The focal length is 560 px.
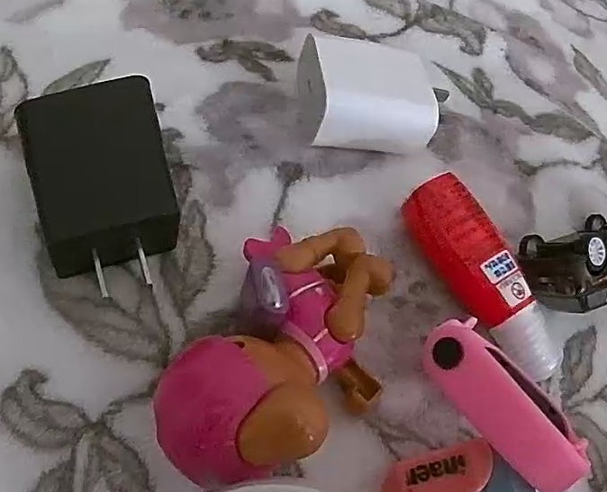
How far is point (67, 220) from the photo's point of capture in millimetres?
139

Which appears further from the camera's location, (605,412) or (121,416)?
(605,412)

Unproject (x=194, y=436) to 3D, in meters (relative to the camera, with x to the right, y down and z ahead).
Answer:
(-0.024, 0.042, 0.116)

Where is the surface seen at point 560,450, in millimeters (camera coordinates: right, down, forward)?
(69, 49, 126)

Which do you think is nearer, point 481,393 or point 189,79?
point 481,393

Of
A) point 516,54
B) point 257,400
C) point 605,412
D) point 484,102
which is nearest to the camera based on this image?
point 257,400

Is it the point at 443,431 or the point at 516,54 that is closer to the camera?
the point at 443,431

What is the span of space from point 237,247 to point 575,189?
0.516 feet

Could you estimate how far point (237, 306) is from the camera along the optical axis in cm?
16.5

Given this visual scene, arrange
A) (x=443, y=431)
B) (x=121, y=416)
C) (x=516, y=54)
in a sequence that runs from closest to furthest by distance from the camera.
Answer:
1. (x=121, y=416)
2. (x=443, y=431)
3. (x=516, y=54)

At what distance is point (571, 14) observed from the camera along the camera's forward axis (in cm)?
31.5

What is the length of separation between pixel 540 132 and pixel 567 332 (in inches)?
3.88

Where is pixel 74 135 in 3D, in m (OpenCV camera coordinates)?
(-0.064, -0.035, 0.150)

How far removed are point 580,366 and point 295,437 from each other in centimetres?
13.0

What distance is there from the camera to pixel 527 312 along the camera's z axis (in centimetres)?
17.1

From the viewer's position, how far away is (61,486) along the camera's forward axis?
0.13m

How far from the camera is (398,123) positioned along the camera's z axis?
190mm

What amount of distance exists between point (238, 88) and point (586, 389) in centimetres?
17.3

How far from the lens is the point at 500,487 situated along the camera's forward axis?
0.429ft

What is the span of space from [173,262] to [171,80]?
0.08m

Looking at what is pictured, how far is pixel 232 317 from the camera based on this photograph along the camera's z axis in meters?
0.16

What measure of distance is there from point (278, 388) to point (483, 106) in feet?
0.57

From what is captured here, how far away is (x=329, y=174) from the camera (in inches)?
7.76
